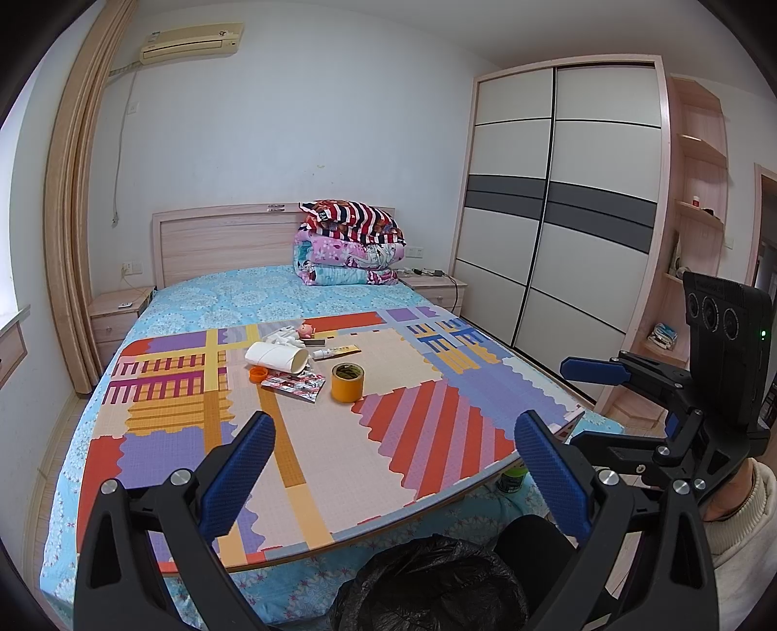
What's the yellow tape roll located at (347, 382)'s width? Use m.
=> 0.05 m
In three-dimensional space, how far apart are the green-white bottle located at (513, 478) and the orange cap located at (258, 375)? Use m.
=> 0.56 m
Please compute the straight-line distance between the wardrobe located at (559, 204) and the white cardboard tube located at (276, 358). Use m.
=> 1.96 m
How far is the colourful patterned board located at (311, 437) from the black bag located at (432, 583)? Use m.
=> 0.30 m
